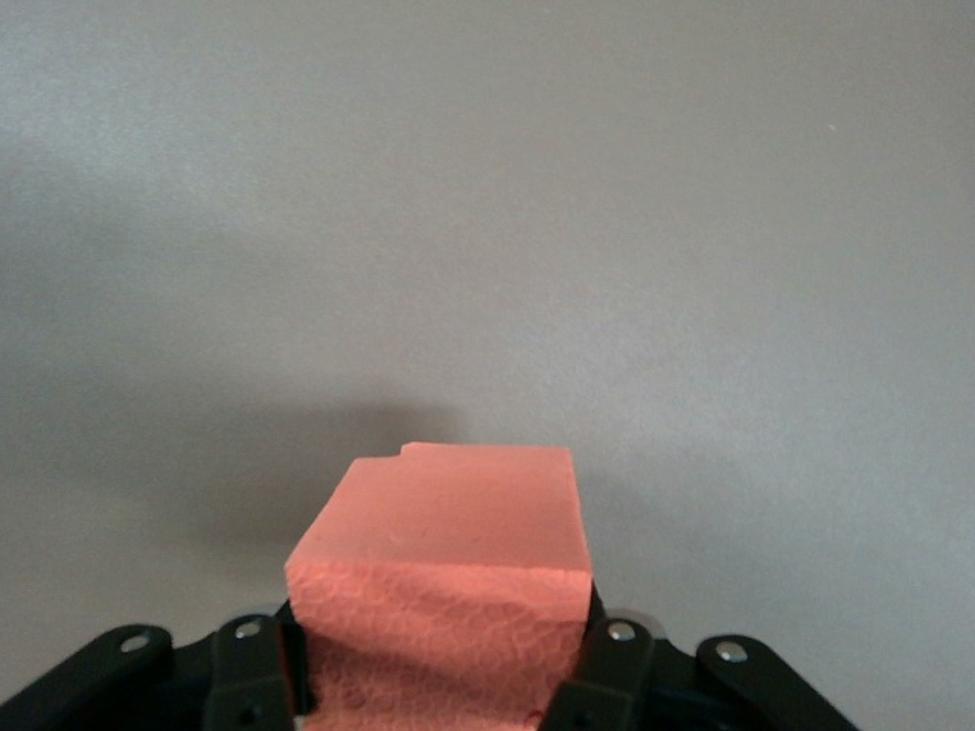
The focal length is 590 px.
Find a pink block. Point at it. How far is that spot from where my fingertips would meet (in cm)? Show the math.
Where the fingertips would meet: at (455, 595), depth ≈ 16.4 cm
Pink block: at (442, 570), depth ≈ 11.1 cm
Forward = object depth - fingertip depth = 11.1 - 16.4 = -5.3 cm
Right of the fingertips ≈ 0.1 cm
Down from the fingertips ≈ -2.5 cm
Straight-line distance = √(forward² + right² + down²) = √((-5.3)² + 0.1² + (-2.5)²) = 5.9 cm
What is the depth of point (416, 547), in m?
0.117
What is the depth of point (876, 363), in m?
0.259
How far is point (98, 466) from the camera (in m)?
0.211
